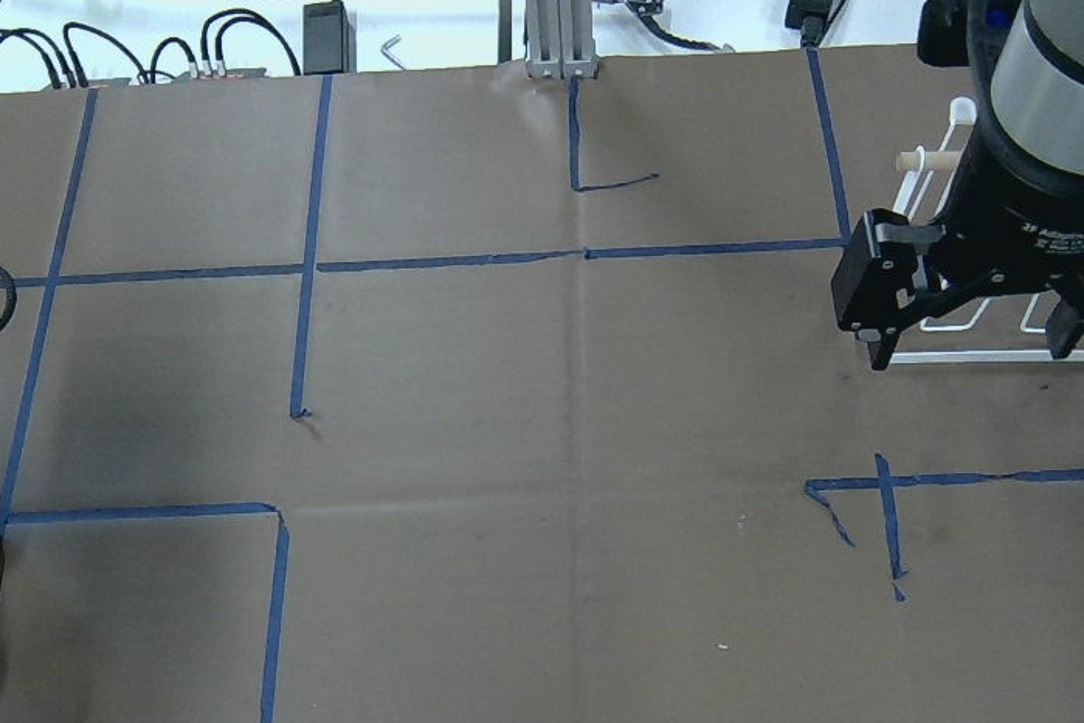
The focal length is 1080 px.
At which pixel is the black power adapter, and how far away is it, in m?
(327, 28), 1.217 m
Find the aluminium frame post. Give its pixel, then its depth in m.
(560, 44), 1.032 m
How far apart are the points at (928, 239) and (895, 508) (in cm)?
41.9
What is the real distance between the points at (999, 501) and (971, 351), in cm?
13.7
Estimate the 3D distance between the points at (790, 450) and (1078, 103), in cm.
52.9
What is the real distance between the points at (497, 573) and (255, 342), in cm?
31.4
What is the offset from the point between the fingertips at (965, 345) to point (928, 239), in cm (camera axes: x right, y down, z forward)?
-5.0, -3.3, -9.0
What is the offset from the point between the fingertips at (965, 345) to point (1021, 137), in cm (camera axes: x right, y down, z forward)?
-4.4, -5.0, -17.0
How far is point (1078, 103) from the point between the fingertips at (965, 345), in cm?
20.8
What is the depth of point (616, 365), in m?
0.936
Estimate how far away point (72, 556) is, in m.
0.888
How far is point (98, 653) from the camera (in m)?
0.857
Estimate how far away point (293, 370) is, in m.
0.948
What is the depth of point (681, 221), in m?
0.992
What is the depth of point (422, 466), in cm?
90.3
